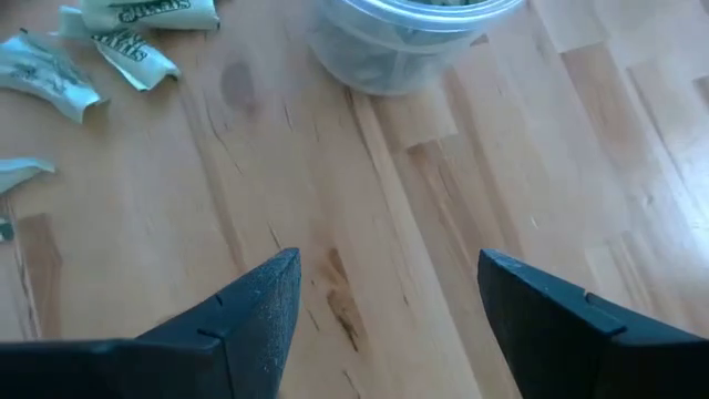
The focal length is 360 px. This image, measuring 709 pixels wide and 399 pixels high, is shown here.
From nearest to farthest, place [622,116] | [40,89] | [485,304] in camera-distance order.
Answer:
[485,304]
[40,89]
[622,116]

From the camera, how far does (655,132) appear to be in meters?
0.23

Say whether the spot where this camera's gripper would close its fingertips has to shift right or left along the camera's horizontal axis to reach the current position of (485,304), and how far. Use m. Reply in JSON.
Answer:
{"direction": "right", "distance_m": 0.025}

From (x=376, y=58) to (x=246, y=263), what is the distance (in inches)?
4.41

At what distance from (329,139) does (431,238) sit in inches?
2.98

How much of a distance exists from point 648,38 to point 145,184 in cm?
32.8

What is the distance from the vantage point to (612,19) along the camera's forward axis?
0.24m

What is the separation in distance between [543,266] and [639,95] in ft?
0.45

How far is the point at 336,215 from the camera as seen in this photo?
0.18 m

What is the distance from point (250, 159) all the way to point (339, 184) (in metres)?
0.05

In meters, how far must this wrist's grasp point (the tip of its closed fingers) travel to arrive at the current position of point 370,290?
0.07

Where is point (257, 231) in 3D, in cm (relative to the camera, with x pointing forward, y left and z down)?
(17.6, 5.0, 1.5)

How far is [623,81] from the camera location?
0.23 m

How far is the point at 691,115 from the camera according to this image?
0.24 meters

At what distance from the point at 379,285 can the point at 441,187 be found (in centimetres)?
6.3

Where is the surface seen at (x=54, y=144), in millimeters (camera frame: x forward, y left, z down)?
(168, 145, -26)

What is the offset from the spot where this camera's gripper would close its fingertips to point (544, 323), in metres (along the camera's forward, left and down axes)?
(-0.035, -0.028, 0.007)

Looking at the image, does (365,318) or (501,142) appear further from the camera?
(501,142)

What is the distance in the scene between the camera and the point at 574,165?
214 mm

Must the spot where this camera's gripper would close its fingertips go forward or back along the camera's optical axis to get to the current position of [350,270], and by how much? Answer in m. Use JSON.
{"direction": "forward", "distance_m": 0.070}

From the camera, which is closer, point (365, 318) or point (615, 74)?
point (365, 318)

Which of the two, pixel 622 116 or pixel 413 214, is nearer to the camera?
pixel 413 214

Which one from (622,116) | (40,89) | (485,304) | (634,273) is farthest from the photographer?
(622,116)

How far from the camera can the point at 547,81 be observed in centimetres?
22.3

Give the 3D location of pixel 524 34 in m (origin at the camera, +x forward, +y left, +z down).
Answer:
(0.228, -0.105, -0.106)

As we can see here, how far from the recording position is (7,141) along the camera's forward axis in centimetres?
16.5

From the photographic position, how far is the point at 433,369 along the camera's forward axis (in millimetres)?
176
